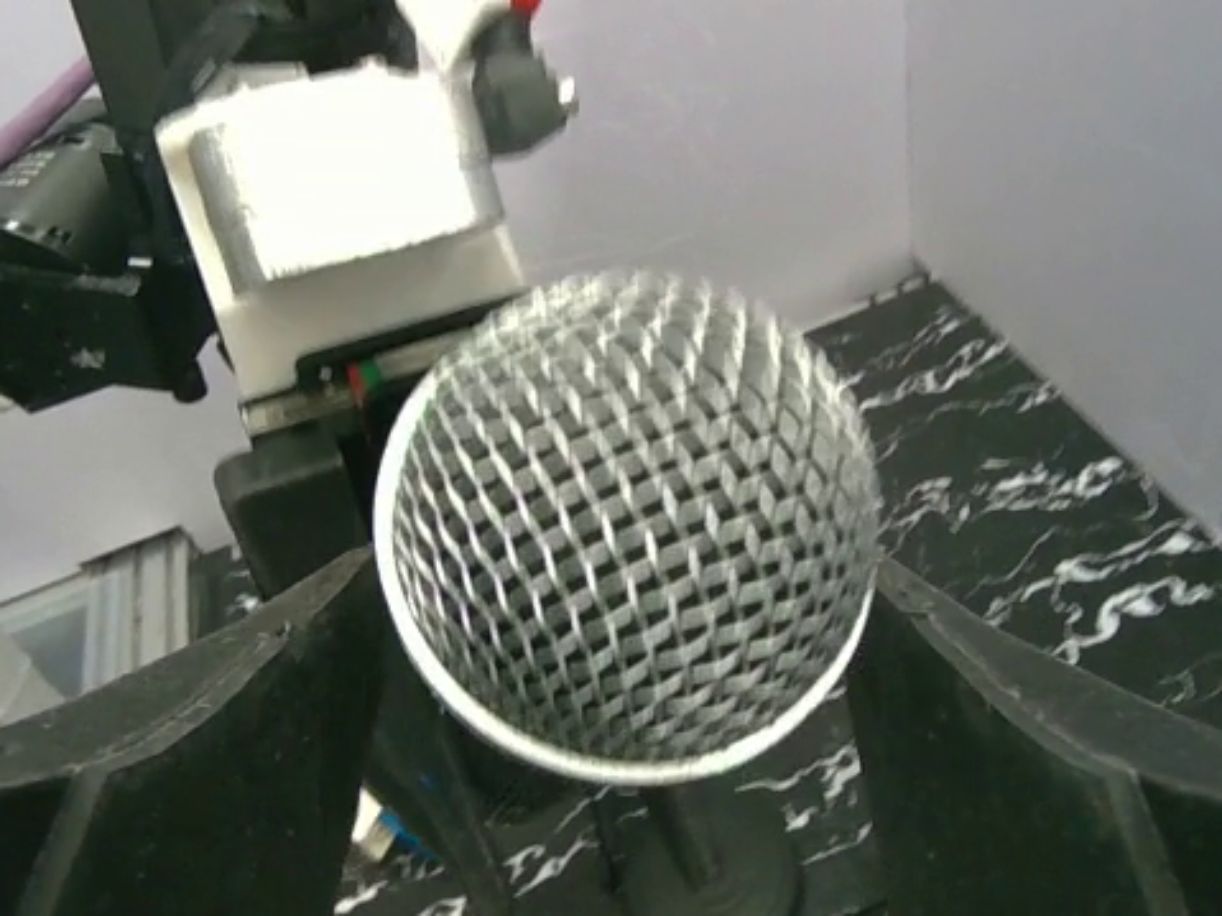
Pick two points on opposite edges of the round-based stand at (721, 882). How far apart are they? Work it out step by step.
Actual size ≈ 10.4 cm
Opposite edges: (623, 879), (799, 886)
Apparent size = √((799 - 623)² + (886 - 879)²) = 176 px
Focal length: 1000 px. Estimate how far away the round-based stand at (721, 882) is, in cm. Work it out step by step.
Distance from the camera = focal length · actual size / apparent size = 1000 · 10.4 / 176 = 59.1 cm
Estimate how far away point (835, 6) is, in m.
0.800
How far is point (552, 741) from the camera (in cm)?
11.4
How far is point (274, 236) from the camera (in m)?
0.143
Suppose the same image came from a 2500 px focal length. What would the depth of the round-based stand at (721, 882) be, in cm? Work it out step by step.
Distance from the camera = focal length · actual size / apparent size = 2500 · 10.4 / 176 = 147.7 cm
